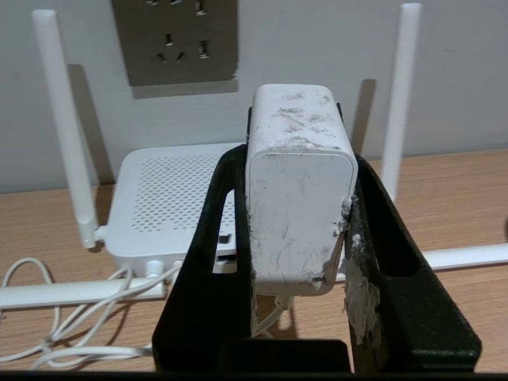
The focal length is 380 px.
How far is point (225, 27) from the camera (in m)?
0.267
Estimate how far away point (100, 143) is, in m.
0.325
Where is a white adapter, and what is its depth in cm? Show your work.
Pixel: (298, 184)
Endpoints: (246, 189), (353, 189)
Apparent span = 353 - 246 = 107 px
Actual span ≈ 2.9 cm
Distance from the camera = focal length × actual span / apparent span = 380 × 2.9 / 107 = 10.3 cm
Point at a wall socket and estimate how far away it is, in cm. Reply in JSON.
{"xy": [172, 20], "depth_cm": 25.8}
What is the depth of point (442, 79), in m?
0.352
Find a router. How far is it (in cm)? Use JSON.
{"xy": [166, 207], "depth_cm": 28.5}
